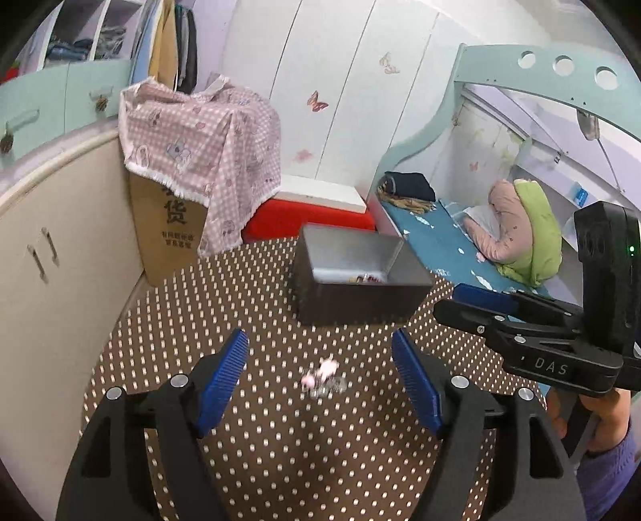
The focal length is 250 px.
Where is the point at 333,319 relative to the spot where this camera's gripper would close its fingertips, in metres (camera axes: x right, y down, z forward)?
(0.013, 0.019, 0.127)

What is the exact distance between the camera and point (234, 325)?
23.5 cm

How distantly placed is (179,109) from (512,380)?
1047mm

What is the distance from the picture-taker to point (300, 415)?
0.18 metres

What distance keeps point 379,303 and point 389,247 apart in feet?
0.33

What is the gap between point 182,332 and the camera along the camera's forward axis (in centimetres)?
21.1

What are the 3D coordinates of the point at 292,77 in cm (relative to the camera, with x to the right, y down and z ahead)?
(-16.8, -108.8, 109.4)

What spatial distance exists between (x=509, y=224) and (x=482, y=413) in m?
1.50

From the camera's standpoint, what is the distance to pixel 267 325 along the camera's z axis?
0.25 meters

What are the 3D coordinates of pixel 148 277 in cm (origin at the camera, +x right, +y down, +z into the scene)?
(-86.2, 4.6, 101.2)

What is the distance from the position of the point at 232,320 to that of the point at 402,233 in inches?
43.09

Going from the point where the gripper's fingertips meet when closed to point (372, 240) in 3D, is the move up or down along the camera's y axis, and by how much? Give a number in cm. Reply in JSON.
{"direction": "up", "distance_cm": 7.1}

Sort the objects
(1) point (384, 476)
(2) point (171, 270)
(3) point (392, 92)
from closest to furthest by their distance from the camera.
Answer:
(1) point (384, 476)
(2) point (171, 270)
(3) point (392, 92)

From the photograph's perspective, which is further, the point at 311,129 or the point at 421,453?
the point at 311,129

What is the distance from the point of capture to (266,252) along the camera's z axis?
337 millimetres

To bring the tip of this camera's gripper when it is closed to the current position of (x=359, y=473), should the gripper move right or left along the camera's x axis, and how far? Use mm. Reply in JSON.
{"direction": "right", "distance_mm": 31}

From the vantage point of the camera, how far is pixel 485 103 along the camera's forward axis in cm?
115.3

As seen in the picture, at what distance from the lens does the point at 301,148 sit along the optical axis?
4.581 feet

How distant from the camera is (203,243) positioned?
0.75 meters

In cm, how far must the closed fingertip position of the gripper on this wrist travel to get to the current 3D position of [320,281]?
9.1

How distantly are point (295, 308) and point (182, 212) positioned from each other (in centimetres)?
78.4

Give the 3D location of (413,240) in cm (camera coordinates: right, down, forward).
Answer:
(43.7, -13.3, 112.0)

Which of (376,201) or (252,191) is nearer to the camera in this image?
(252,191)

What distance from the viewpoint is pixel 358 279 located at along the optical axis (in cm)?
33.0

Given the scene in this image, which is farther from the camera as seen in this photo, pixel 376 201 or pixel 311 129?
pixel 376 201

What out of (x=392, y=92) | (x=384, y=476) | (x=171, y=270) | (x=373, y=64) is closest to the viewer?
(x=384, y=476)

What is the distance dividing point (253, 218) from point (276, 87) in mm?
787
